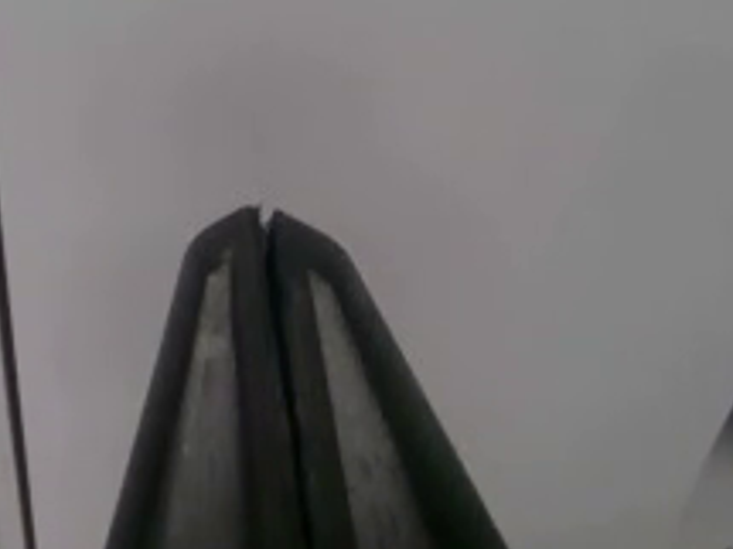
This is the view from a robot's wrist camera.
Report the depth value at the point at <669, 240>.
341 millimeters

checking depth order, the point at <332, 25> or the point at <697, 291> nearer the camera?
the point at <332, 25>

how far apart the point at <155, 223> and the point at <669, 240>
149 millimeters

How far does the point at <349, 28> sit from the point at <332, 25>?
4 millimeters

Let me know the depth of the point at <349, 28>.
270 millimeters

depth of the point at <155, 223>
292 millimeters

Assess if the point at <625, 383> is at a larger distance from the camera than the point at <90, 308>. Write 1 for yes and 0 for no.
1

